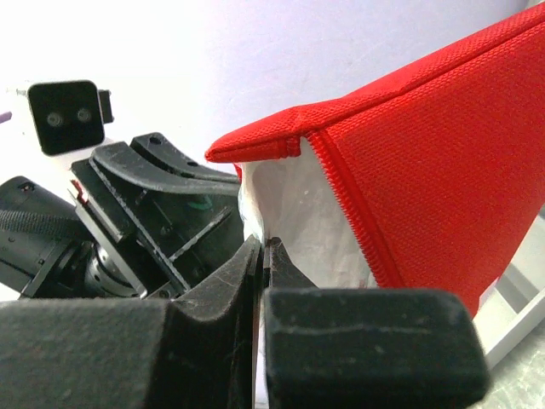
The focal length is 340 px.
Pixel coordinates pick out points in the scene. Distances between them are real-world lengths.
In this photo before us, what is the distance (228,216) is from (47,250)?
15.3 centimetres

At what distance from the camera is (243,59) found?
46.5 centimetres

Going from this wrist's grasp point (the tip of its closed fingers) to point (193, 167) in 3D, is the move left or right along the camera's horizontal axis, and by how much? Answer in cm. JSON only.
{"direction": "left", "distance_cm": 4.7}

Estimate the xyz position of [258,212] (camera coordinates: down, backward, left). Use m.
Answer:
(0.004, -0.133, 0.008)

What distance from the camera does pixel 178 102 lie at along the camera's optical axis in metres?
0.482

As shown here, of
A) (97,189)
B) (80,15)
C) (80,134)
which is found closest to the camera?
(97,189)

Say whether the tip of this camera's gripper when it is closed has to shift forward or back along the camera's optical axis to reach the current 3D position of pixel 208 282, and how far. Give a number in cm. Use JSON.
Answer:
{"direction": "back", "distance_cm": 5.9}

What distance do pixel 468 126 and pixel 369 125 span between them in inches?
1.46

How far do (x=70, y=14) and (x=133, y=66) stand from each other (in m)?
0.094

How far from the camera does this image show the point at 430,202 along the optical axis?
118 mm

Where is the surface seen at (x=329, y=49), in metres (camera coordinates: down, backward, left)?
(-0.214, -0.468, -0.072)

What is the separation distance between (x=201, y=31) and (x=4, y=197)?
0.325m

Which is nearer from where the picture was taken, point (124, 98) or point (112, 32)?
point (112, 32)

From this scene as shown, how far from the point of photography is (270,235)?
0.141 m

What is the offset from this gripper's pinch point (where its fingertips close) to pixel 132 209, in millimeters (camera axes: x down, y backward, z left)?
(-13, -35, 78)

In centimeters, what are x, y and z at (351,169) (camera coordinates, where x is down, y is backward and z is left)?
(-1.0, -10.9, -2.4)

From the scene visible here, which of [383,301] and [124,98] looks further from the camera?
[124,98]

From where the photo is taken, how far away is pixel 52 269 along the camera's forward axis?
23.8 centimetres

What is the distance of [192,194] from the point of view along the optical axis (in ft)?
0.589

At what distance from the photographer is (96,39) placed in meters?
0.441

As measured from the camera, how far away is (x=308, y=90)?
0.489m

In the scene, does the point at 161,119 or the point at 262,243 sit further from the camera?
the point at 161,119

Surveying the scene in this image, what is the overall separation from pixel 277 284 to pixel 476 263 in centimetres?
9.1

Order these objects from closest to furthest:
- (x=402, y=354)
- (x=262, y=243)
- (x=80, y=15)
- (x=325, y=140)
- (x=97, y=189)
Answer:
(x=402, y=354)
(x=325, y=140)
(x=262, y=243)
(x=97, y=189)
(x=80, y=15)

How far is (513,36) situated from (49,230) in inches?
10.39

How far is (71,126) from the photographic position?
0.658 ft

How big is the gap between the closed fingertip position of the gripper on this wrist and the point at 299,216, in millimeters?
17
